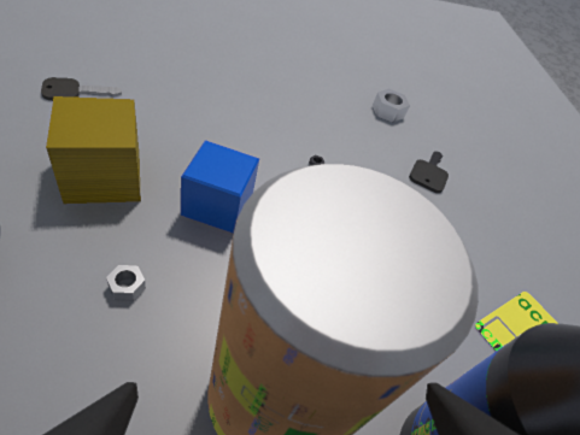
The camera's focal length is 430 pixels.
From the camera, how far is the bottle @ (569, 410), in cm?
11.6 cm
Depth check: which is nearer the camera, the nut @ (122, 275) or the key @ (429, 174)?
the nut
What distance is the cube @ (217, 186) from the camera at, in cm?
23.2 cm
Depth check: which is nearer the camera, the can @ (332, 311) or the block @ (94, 150)?
the can
Please tell me the depth of the point at (30, 101) as seen from the camera. Measure in cm.
29.6 cm
